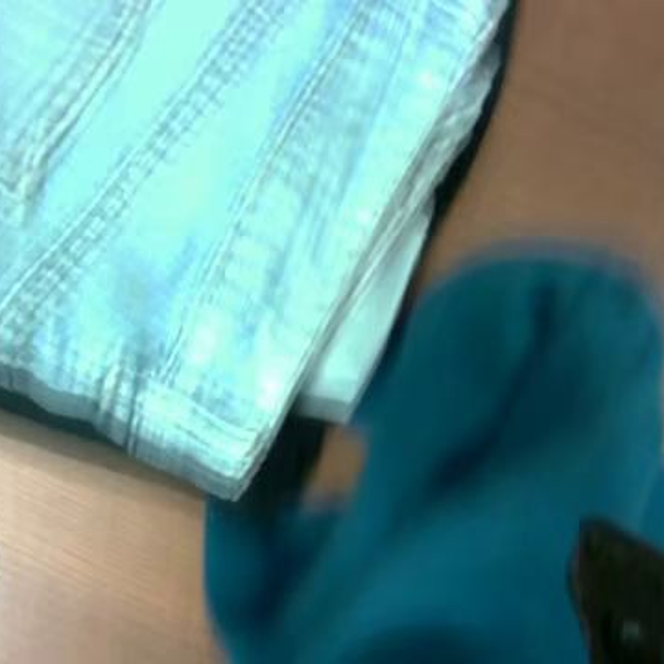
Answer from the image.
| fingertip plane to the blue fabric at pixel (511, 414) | 15.2 centimetres |
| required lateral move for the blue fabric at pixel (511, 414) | right |
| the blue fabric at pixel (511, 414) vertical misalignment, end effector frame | 7.7 centimetres down |
